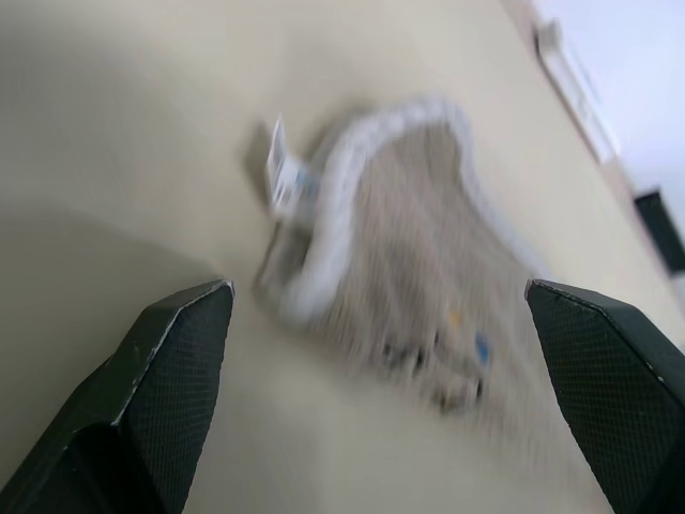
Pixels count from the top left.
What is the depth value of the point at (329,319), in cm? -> 11.2 centimeters
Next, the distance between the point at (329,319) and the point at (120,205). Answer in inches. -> 2.2 inches
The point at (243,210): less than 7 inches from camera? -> yes
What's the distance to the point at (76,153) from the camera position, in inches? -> 3.3 inches
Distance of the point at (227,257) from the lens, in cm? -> 10.2 centimeters
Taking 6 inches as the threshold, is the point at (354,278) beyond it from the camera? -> no
